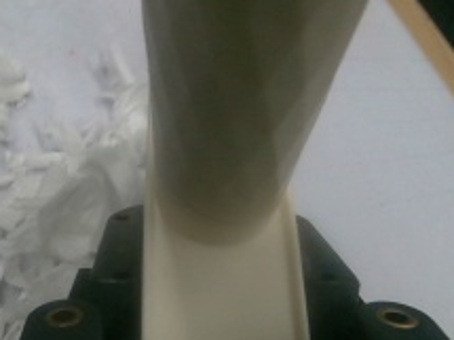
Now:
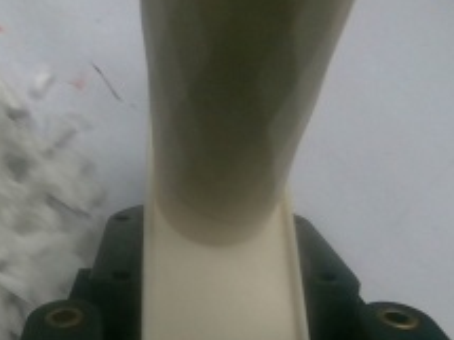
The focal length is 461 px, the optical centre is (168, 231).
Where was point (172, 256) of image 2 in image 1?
moved
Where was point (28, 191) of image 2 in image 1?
hidden
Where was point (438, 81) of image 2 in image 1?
out of view
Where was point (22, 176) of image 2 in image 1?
hidden
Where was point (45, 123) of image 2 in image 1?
hidden
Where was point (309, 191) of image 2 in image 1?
out of view
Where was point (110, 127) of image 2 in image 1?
hidden
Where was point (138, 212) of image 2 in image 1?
on the gripper
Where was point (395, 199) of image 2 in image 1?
out of view
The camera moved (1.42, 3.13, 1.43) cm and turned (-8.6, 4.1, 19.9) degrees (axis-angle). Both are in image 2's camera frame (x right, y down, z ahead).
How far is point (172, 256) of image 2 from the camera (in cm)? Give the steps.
Same point in image 1: it moved, so can't triangulate
Estimated depth ≈ 8.6 cm
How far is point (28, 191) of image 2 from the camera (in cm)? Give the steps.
Same point in image 1: hidden, so can't triangulate
Estimated depth ≈ 17.0 cm
